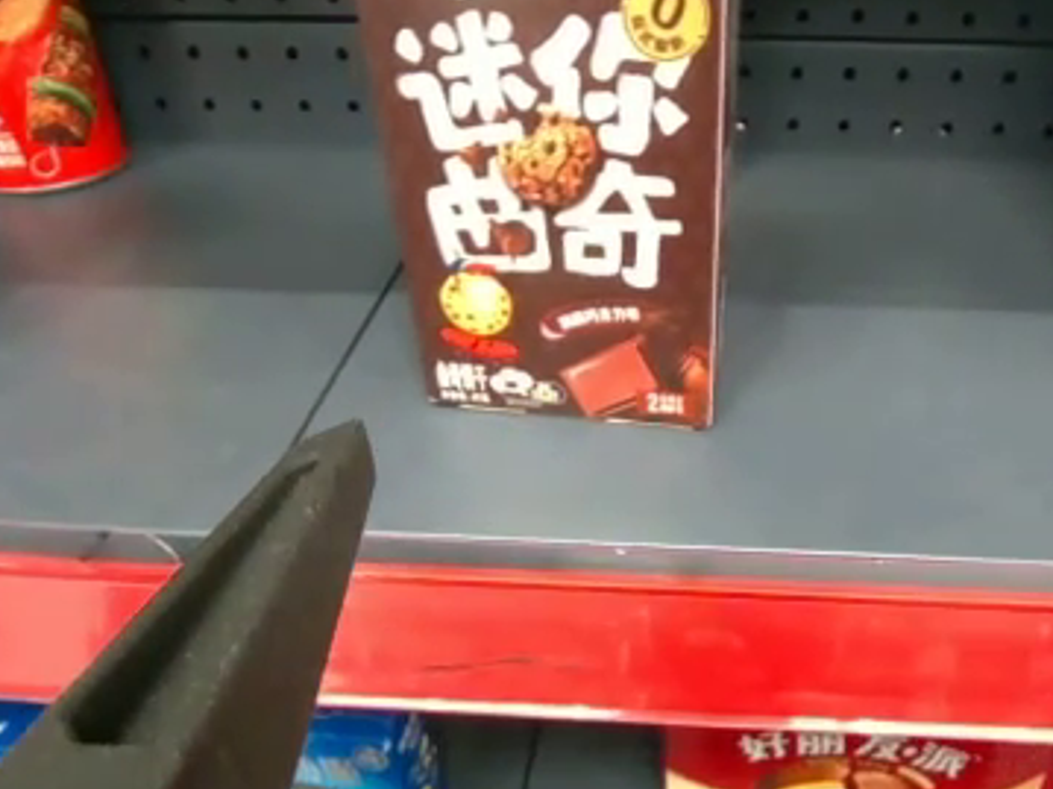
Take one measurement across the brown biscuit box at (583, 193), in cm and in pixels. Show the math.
Real span ≈ 9.4 cm
Endpoints: (394, 193), (723, 193)
Span in the image = 723 - 394 = 329 px
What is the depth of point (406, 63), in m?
0.254
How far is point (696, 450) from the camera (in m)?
0.296
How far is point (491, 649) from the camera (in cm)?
26.7
